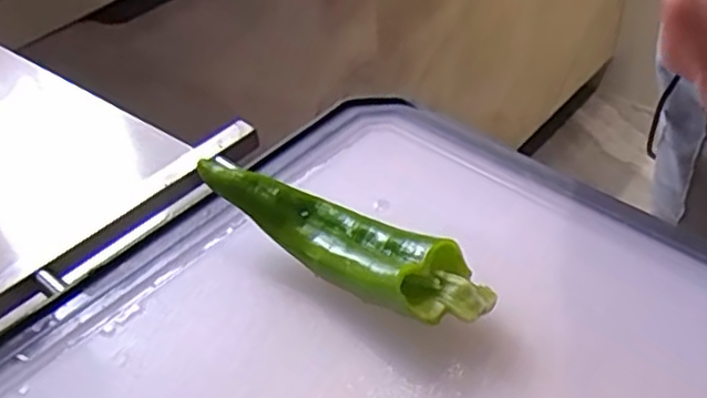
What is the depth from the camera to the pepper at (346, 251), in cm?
27.0
